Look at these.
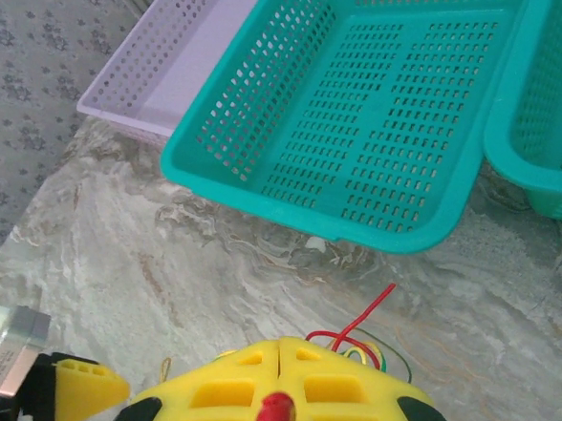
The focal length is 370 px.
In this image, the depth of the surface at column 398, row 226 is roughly 33.1 cm.
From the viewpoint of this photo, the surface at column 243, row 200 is 28.1 cm away.
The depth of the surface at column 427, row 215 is 32.2 cm.
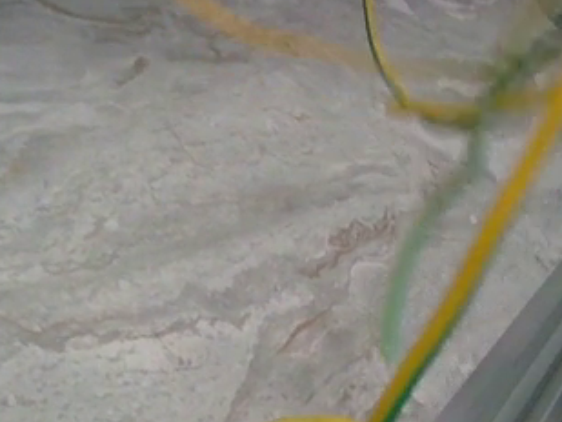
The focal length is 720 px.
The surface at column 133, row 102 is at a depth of 29.9 cm.
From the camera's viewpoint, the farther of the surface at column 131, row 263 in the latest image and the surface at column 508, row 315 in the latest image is the surface at column 508, row 315 in the latest image.
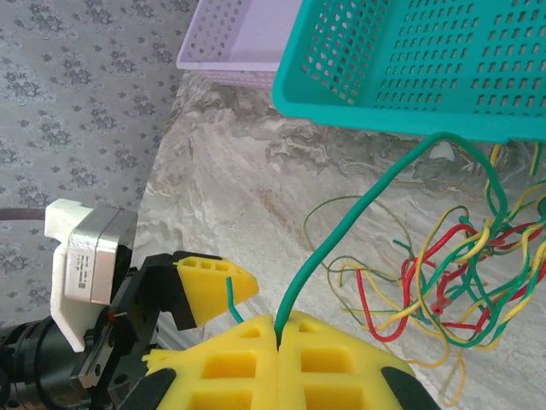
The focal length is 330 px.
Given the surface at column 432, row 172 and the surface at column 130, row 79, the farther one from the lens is the surface at column 130, row 79.
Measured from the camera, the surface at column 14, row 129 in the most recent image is 53.7 cm away.
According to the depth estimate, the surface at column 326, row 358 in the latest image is 7.3 cm from the camera.
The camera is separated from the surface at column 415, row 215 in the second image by 37.3 cm.
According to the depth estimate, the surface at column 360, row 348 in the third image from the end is 29.6 cm from the camera.
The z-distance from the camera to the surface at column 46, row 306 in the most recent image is 62.2 cm.
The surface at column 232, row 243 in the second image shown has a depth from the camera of 29.2 cm.
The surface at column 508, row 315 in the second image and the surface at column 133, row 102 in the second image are 22.1 cm apart.
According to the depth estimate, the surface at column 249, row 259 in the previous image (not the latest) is 29.2 cm from the camera.
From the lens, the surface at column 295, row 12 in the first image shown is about 42.6 cm away.
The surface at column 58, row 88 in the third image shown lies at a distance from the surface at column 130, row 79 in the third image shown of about 13.1 cm.
